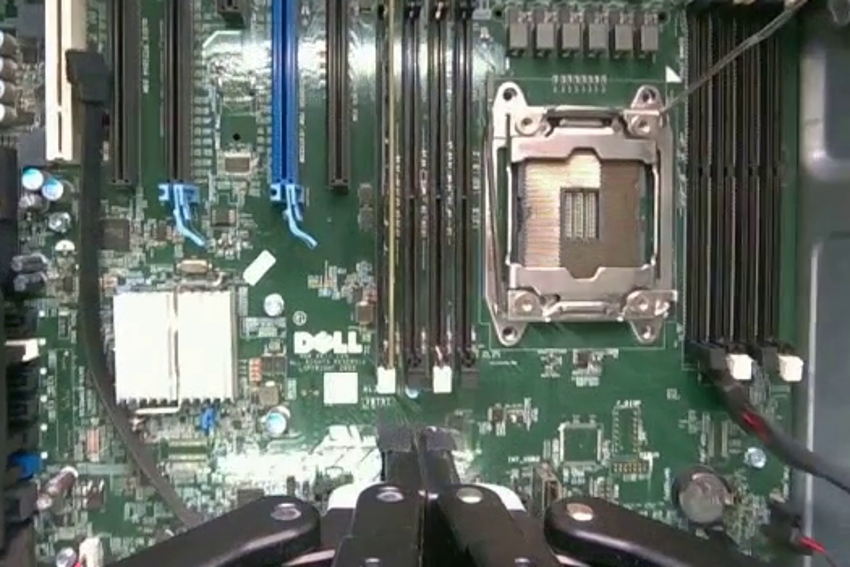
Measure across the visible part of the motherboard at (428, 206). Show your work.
Real span ~ 30.8 cm
Endpoints: (21, 219), (792, 195)
Apparent span = sqrt((792 - 21)**2 + (219 - 195)**2) = 771 px
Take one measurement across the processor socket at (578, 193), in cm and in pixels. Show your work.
Real span ~ 8.5 cm
Endpoints: (577, 106), (580, 322)
Apparent span = sqrt((580 - 577)**2 + (322 - 106)**2) = 216 px
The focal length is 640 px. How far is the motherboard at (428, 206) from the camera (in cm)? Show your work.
Distance = focal length * real span / apparent span = 640 * 30.8 / 771 = 25.6 cm
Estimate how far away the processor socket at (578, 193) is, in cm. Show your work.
Distance = focal length * real span / apparent span = 640 * 8.5 / 216 = 25.2 cm
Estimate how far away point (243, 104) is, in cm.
24.8
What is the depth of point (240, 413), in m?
0.250
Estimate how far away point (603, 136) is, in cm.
24.9
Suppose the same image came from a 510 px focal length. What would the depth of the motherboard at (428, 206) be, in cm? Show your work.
Distance = focal length * real span / apparent span = 510 * 30.8 / 771 = 20.4 cm
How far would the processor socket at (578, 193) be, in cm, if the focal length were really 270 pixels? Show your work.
Distance = focal length * real span / apparent span = 270 * 8.5 / 216 = 10.6 cm
